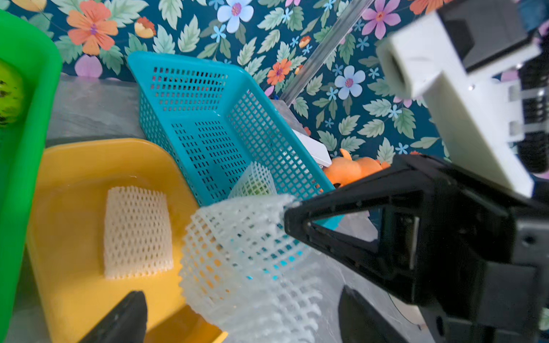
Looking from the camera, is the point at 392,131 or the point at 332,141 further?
the point at 332,141

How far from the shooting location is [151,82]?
14.65 inches

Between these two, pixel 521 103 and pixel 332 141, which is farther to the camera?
pixel 332 141

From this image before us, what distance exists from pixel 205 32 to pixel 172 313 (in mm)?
477

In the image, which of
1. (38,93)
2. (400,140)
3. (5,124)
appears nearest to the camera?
(38,93)

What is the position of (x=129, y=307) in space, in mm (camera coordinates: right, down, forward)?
(-49, 43, 78)

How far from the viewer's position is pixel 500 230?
0.365 feet

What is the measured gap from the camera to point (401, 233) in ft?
0.46

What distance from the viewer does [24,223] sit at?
0.16 m

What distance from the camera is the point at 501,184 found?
12.9 cm

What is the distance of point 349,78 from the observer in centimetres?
74.5

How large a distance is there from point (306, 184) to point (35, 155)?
391 millimetres

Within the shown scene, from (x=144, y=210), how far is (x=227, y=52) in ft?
1.35

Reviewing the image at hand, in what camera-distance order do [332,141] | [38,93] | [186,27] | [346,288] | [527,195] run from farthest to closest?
[332,141]
[186,27]
[38,93]
[527,195]
[346,288]

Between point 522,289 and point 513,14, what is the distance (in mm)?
106

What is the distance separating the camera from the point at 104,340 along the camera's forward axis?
64mm

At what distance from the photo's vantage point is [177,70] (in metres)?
0.40

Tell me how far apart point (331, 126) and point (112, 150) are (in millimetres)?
655

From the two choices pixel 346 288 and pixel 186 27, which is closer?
pixel 346 288

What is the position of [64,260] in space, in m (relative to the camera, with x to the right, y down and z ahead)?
(-0.221, 0.088, 0.235)

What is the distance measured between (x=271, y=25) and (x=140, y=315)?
2.038ft

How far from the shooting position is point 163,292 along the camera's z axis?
0.28m

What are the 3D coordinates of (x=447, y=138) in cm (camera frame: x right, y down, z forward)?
(9.4, -1.7, 14.5)
